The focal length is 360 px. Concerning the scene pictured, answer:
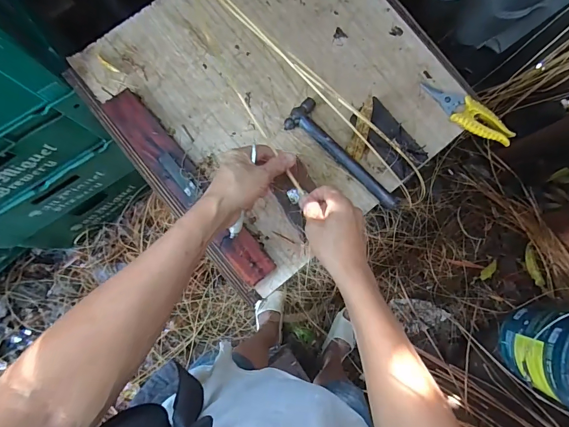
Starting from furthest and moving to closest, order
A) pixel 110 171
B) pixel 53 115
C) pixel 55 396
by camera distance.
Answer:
1. pixel 110 171
2. pixel 53 115
3. pixel 55 396

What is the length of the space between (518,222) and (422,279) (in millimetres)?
421

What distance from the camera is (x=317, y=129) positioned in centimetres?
55.2

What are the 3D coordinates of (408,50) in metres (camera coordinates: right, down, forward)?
(0.207, -0.271, 0.576)

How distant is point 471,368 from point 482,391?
0.243 ft

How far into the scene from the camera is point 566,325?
2.803ft

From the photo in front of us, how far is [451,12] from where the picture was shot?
1155mm

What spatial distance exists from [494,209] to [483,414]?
2.281ft

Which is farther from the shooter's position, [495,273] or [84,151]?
[495,273]

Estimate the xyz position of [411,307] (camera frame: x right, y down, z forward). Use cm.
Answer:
(45.6, 33.6, 124.0)

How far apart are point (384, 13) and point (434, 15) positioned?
78.1 centimetres

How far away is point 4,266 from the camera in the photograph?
50.39 inches

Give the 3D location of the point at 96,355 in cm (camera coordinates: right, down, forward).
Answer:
(-14.4, 11.0, 29.4)

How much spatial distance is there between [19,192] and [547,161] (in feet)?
5.232

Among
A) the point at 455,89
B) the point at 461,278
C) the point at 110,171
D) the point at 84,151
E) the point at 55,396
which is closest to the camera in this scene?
the point at 55,396

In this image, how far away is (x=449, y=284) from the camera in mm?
1255

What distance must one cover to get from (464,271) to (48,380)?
1.291m

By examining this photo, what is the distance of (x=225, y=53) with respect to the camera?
59.0 cm

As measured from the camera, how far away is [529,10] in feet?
3.224

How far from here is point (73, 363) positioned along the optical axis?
11.14 inches

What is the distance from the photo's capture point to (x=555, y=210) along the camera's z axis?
4.118ft

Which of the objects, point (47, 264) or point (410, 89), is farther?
point (47, 264)

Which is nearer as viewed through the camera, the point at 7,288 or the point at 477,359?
the point at 477,359
